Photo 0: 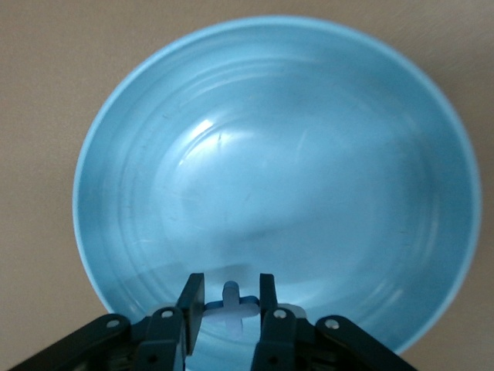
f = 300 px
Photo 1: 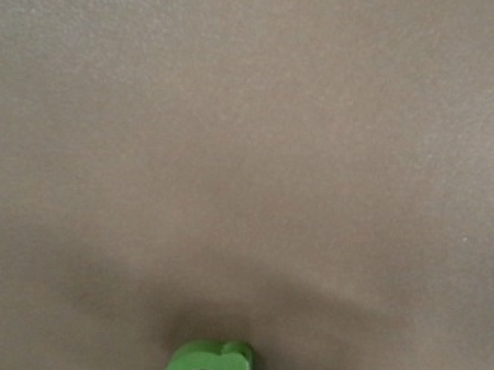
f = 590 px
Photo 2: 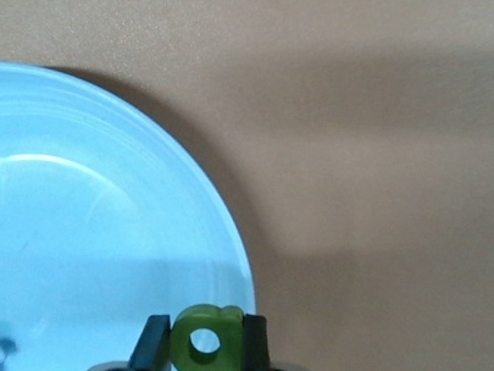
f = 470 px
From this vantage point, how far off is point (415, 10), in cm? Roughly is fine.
18 centimeters.

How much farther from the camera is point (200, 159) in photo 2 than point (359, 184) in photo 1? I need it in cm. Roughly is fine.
5 centimeters.

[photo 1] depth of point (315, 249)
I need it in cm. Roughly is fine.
16 centimeters.

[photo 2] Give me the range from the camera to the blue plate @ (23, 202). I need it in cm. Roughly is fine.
21 centimeters.

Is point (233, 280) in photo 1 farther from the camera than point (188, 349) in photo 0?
Yes.

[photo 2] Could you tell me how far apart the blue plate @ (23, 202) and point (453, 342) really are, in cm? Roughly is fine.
20 centimeters.

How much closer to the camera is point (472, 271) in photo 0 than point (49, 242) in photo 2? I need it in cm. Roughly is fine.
3 centimeters.

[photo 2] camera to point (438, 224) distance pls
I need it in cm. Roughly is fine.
20 centimeters.

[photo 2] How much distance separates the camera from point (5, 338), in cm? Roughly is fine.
23 centimeters.

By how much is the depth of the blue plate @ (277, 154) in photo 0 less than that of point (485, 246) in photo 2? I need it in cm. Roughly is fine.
5 centimeters.

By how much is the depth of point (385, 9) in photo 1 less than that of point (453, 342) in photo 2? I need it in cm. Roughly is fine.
7 centimeters.

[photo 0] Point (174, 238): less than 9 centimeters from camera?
No.

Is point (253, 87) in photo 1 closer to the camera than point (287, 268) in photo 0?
Yes.

